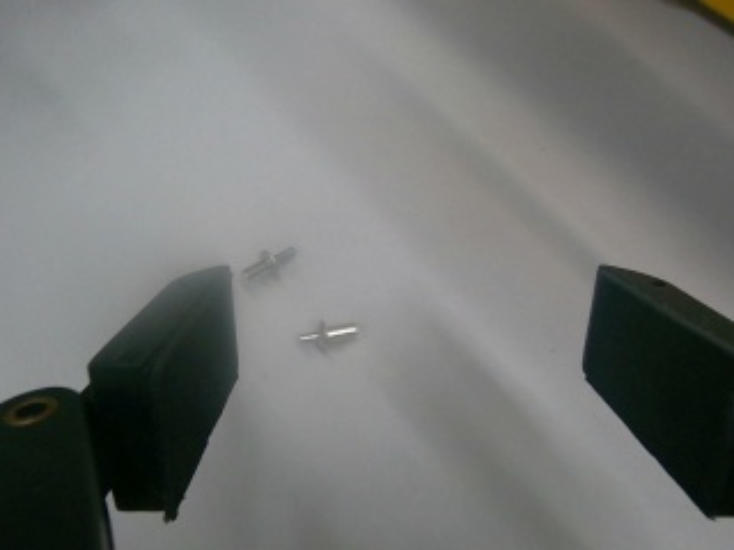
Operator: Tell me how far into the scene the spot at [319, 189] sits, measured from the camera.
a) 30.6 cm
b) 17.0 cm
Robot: b
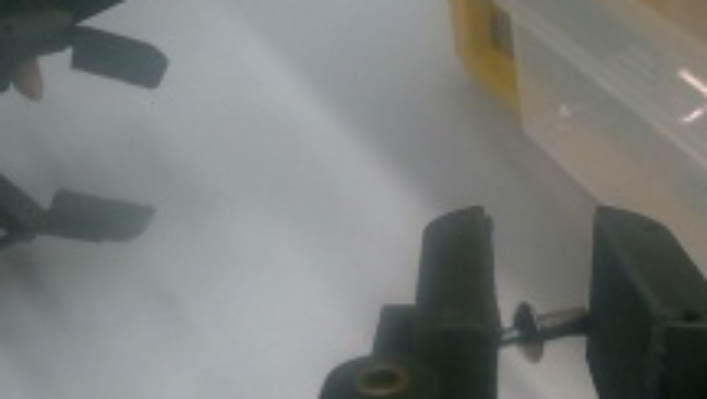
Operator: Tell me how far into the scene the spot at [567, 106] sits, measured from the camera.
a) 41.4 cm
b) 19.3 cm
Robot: b
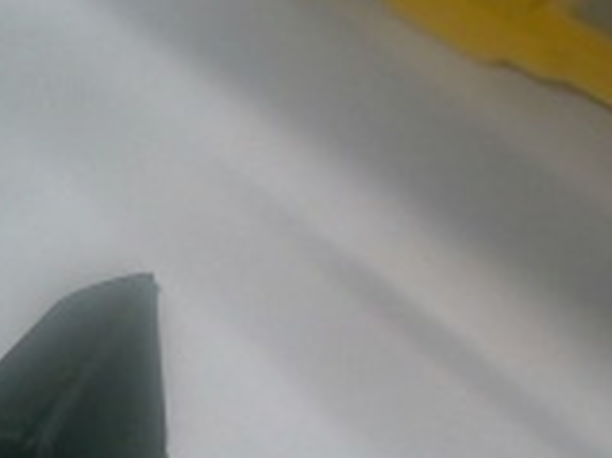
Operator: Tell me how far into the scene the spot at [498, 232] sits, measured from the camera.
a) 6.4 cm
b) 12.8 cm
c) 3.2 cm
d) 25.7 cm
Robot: d
